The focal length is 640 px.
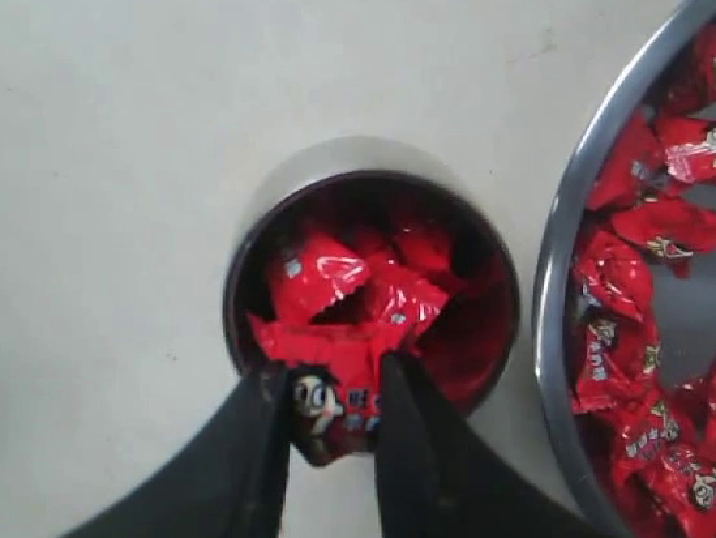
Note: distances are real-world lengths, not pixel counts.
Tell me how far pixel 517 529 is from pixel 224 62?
0.174m

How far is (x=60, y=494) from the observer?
9.42 inches

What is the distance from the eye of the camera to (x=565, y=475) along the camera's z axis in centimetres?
20.0

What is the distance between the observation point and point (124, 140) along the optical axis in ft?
0.683

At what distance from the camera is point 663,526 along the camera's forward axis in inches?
9.11

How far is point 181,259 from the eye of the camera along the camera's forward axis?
0.719 feet

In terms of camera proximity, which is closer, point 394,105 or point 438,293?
point 438,293

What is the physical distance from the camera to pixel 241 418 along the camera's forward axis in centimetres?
9.1

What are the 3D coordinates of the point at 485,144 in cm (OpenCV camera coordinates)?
(4.3, -4.1, 21.3)

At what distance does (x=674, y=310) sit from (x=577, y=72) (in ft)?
0.293

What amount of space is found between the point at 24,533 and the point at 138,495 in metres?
0.211

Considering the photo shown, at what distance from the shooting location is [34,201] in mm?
212

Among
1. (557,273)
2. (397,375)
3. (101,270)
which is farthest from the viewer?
(101,270)

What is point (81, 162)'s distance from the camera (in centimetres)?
21.0

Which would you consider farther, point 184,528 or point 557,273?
point 557,273

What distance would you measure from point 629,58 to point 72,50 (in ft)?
0.588

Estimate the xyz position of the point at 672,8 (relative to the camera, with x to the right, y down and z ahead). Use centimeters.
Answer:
(10.0, -8.3, 20.5)

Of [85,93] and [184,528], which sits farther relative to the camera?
[85,93]

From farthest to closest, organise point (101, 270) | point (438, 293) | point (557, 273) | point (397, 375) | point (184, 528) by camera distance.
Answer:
1. point (101, 270)
2. point (557, 273)
3. point (438, 293)
4. point (397, 375)
5. point (184, 528)

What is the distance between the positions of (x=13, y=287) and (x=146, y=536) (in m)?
0.185

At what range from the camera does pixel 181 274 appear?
0.220 m

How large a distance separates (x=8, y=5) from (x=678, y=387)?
0.847ft

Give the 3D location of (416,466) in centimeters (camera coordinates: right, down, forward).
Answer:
(0.7, 2.4, 8.2)
